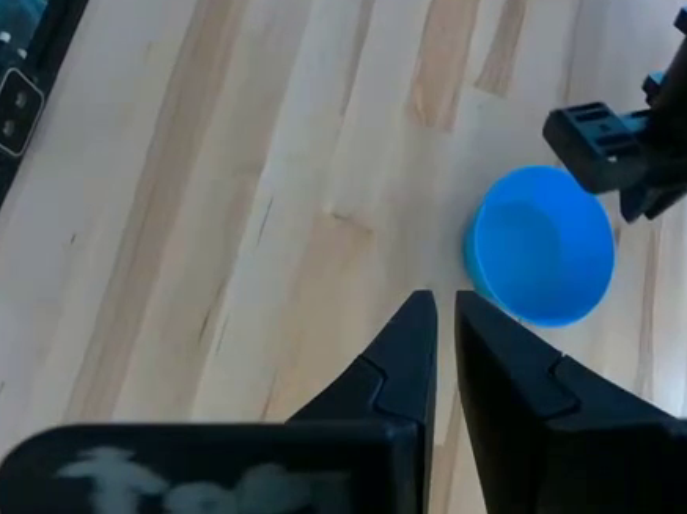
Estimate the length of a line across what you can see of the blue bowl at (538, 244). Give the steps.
True span ≈ 11.6 cm
Edge pixels: (482, 203), (606, 291)
Span in the image = √((606 - 482)² + (291 - 203)²) = 152 px
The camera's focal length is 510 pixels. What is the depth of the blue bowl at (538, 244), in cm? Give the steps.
Distance = focal length · true span / span in the image = 510 · 11.6 / 152 = 38.9 cm
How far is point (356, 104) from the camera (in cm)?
39.4
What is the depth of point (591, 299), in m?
0.387
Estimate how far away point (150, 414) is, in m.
0.316
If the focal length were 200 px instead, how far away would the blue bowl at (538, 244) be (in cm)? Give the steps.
Distance = focal length · true span / span in the image = 200 · 11.6 / 152 = 15.3 cm
